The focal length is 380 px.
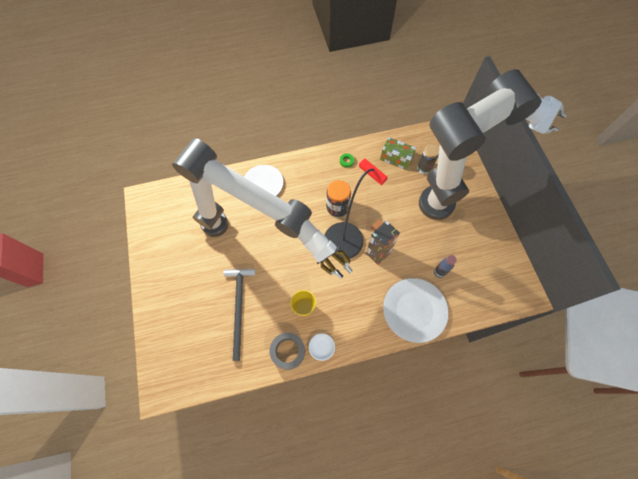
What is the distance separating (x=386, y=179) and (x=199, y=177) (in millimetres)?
512

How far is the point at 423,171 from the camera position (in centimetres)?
151.8

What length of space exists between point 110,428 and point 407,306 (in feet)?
5.534

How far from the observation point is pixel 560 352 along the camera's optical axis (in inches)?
82.28

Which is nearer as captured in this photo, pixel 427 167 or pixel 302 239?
pixel 302 239

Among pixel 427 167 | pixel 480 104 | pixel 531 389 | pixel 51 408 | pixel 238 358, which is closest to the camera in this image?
pixel 480 104

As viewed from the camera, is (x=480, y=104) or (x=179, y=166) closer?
(x=179, y=166)

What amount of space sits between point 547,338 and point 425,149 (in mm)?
1409

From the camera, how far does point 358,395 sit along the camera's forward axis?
2020 millimetres

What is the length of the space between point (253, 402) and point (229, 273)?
3.196 ft

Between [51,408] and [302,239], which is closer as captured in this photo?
[302,239]

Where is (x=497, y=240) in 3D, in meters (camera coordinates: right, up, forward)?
(0.665, -0.004, 1.434)

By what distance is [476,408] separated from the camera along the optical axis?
199.1 centimetres

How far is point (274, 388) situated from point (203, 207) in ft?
3.958

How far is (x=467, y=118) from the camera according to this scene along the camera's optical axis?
3.244ft

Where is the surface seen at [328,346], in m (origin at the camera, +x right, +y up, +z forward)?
(0.034, -0.358, 1.294)

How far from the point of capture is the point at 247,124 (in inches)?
105.59

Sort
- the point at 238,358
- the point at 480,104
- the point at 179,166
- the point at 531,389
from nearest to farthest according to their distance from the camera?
the point at 179,166 → the point at 480,104 → the point at 238,358 → the point at 531,389

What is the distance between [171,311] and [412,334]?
836 millimetres

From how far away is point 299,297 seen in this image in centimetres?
132.4

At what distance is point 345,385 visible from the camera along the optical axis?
6.686 feet

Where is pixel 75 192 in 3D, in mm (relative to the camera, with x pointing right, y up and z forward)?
(-1579, 302, 2492)

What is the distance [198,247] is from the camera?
4.711 feet
